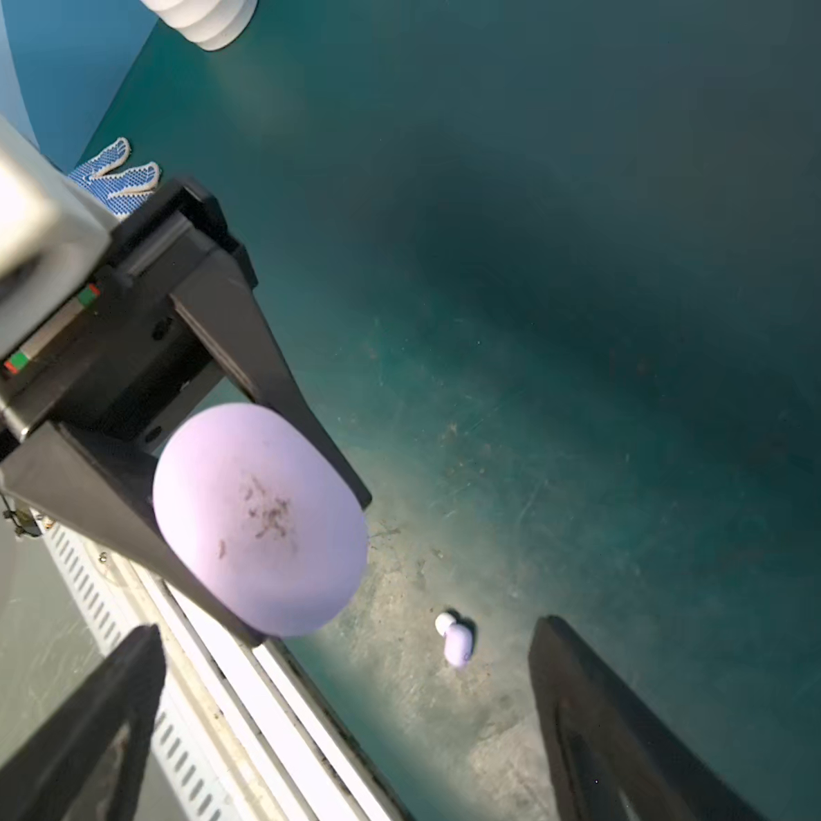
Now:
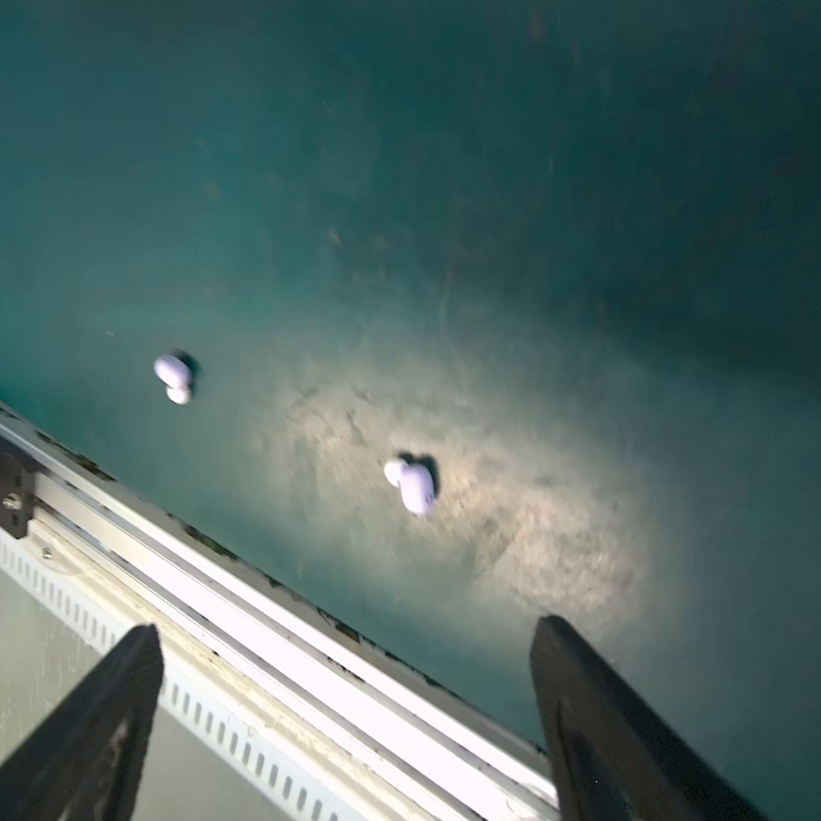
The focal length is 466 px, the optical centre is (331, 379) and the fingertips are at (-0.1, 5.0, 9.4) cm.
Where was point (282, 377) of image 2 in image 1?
[374, 510]
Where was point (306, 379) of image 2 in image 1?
[394, 520]
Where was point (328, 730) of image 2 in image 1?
out of view
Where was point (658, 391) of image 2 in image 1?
[664, 652]
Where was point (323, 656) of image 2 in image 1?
[321, 754]
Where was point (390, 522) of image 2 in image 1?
[423, 663]
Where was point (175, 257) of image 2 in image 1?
[325, 383]
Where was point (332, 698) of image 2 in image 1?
[315, 798]
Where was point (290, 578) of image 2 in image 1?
[317, 674]
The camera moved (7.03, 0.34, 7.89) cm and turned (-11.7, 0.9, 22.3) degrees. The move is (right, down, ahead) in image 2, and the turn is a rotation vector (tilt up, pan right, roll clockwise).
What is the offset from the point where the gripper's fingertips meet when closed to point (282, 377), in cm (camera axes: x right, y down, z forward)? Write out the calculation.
Match in image 1: (374, 510)
Lens distortion: small
Without the rotation = (374, 510) rotated by (11.7, -0.9, -22.3) degrees = (393, 390)
Shift in x = 393 - 282 = 111 px
Pixels from centre = 393 - 331 = 62 px
Depth = (focal length * move right - pixels from centre * move ahead) / shift = (466 * 7.03 - 62 * 7.89) / 111 = (3275.98 - 489.18) / 111 = 2786.8 / 111 = 25.1 cm
Right of the camera = (x - centre x) * depth / focal length = (282 - 331) * 25.1 / 466 = -2.6 cm
Down from the camera = (y - centre y) * depth / focal length = (377 - 379) * 25.1 / 466 = -0.1 cm
From the fingertips = (right, down, depth) - fingertips = (-2.6, -0.1, 25.1) - (-0.1, 5.0, 9.4) = (-2.5, -5.1, 15.7) cm
Is that point where the fingertips would close? no
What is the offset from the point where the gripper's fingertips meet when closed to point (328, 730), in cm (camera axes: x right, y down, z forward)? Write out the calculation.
Match in image 1: out of view, so can't triangulate
Estimated depth ≈ 27.7 cm
Right of the camera ≈ -0.2 cm
Down from the camera ≈ 19.6 cm
From the fingertips = (right, down, depth) - fingertips = (-0.2, 19.6, 27.7) - (-0.1, 5.0, 9.4) = (-0.1, 14.6, 18.3) cm
Is that point where the fingertips would close? no
